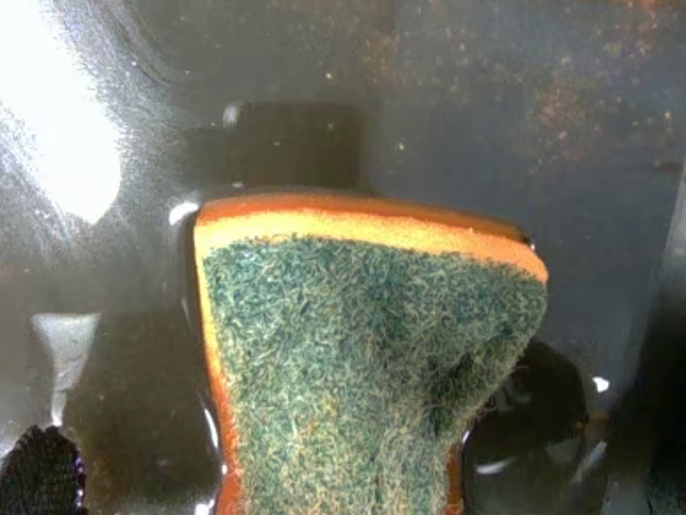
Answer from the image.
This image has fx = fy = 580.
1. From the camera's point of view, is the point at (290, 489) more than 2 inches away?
Yes
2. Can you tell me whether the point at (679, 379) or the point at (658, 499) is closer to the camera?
The point at (658, 499)
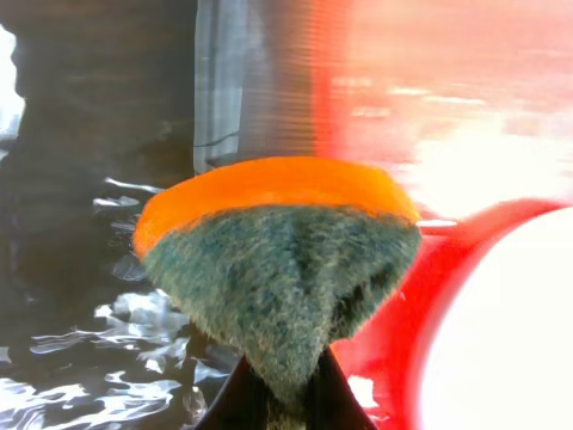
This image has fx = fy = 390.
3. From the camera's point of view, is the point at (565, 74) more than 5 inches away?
Yes
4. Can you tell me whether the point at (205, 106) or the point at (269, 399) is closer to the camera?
The point at (269, 399)
